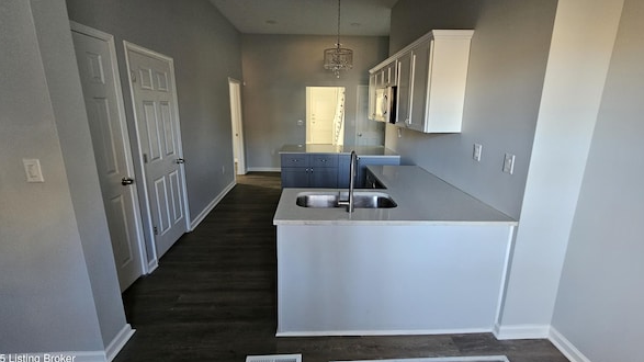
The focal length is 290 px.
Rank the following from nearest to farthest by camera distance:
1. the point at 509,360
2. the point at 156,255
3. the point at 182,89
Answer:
the point at 509,360 < the point at 156,255 < the point at 182,89

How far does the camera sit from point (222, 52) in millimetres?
4815

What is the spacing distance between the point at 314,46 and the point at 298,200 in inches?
196

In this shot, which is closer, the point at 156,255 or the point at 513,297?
the point at 513,297

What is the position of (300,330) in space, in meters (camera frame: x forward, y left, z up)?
(1.94, 0.14, -0.98)

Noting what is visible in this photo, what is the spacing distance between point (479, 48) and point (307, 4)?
2.94 metres

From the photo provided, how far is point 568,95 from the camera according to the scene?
157cm

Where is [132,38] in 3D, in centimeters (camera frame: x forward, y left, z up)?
(240, 155, 116)

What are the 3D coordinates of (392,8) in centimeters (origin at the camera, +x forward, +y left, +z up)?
(426, -102, 252)

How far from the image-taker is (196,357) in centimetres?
178

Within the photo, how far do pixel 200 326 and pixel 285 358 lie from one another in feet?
2.21

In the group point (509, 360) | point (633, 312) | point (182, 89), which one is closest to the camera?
point (633, 312)

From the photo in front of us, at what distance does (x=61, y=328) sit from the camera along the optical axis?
1.66m

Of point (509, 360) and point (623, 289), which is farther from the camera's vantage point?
point (509, 360)

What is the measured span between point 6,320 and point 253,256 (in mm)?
1721

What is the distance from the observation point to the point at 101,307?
5.53 ft

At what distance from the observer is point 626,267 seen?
1471mm

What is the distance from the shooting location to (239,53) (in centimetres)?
602

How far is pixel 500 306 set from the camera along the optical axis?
1.93 m

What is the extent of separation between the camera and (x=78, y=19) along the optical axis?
1853mm

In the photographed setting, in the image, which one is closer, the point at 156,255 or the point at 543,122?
the point at 543,122

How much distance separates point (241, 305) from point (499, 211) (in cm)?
194

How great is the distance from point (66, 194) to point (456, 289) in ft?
7.49
